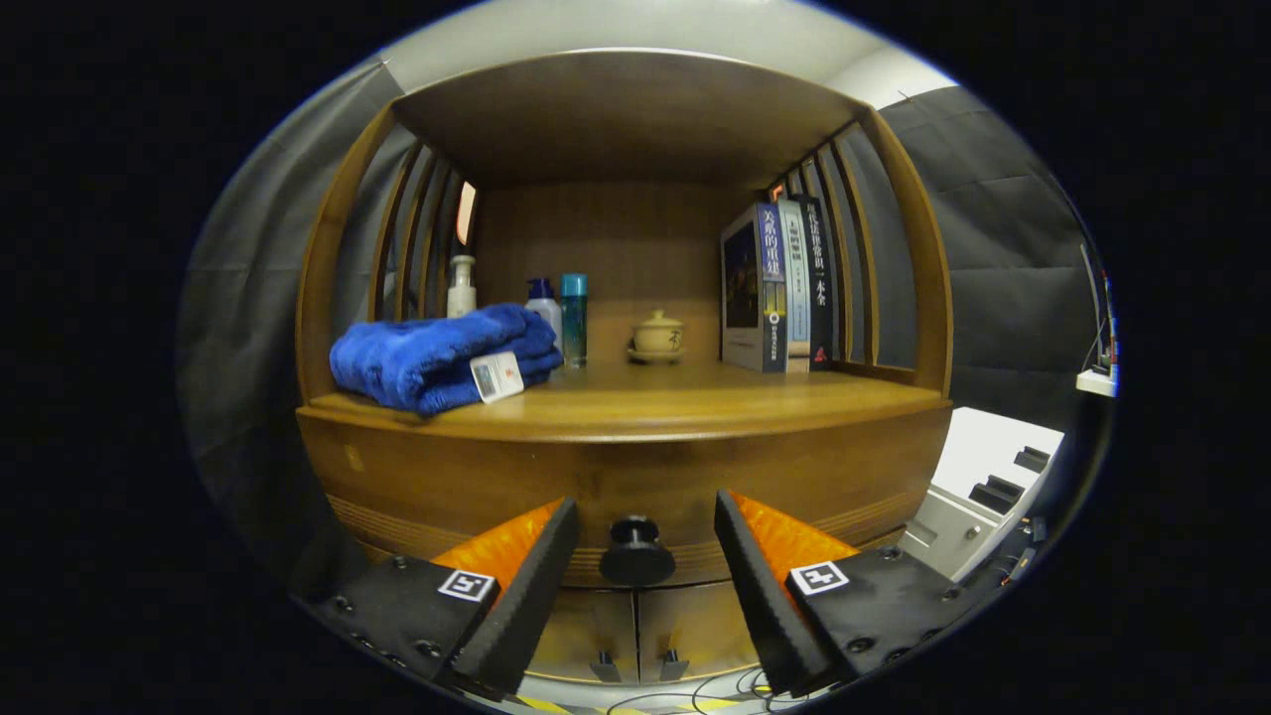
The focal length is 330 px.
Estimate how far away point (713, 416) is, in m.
0.187
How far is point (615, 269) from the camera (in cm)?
52.5
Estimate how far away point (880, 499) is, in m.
0.195
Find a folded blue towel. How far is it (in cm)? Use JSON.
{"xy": [437, 357], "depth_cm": 16.6}
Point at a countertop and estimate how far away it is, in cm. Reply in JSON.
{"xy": [695, 402], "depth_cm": 22.4}
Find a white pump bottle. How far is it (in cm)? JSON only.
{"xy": [461, 286], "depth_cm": 40.4}
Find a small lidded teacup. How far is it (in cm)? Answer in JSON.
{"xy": [657, 336], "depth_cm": 45.4}
